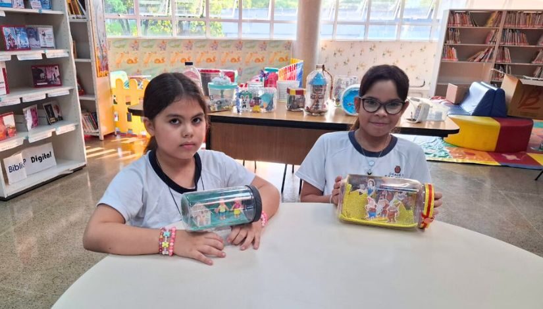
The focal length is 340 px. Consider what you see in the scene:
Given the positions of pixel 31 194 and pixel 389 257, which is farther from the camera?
pixel 31 194

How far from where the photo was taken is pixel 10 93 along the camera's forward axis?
110 inches

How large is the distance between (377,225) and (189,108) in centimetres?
68

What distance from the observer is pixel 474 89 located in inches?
203

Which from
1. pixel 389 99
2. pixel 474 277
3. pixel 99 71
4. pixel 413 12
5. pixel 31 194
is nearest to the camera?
pixel 474 277

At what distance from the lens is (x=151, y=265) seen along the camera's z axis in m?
0.81

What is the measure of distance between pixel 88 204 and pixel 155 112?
2.09 meters

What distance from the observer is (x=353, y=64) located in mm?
7414

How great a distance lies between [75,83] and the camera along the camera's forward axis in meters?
3.32

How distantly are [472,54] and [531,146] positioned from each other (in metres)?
2.78

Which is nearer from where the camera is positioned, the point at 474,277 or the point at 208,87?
the point at 474,277

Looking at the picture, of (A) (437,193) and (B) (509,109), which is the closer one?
(A) (437,193)

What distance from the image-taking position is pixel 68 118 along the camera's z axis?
11.2 ft

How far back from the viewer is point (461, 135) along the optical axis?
15.0 ft

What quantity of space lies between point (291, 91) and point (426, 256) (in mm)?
1779

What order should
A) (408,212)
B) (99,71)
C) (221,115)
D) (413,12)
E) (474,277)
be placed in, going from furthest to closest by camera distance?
(413,12), (99,71), (221,115), (408,212), (474,277)

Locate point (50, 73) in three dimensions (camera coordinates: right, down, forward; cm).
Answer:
(-206, -76, 317)

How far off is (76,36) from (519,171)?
5.43 m

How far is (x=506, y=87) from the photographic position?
4906 millimetres

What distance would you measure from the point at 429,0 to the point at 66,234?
7.71 meters

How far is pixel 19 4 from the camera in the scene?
2.80m

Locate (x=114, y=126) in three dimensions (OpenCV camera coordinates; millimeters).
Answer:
(-2169, -386, 4699)

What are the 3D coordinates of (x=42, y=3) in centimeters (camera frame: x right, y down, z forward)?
(-203, -134, 303)
